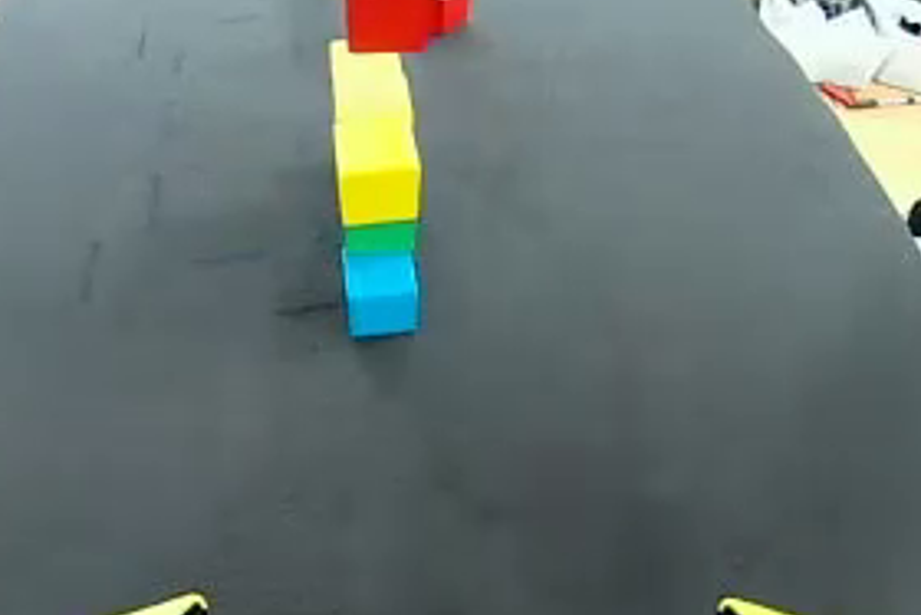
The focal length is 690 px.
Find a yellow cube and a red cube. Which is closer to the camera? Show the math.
Yellow cube: at (373, 146), depth ≈ 25.8 cm
Red cube: at (396, 14), depth ≈ 23.3 cm
Depths: 23.3 < 25.8
Closer: red cube
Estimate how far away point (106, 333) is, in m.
0.309
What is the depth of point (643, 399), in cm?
31.1
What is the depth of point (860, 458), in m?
0.301
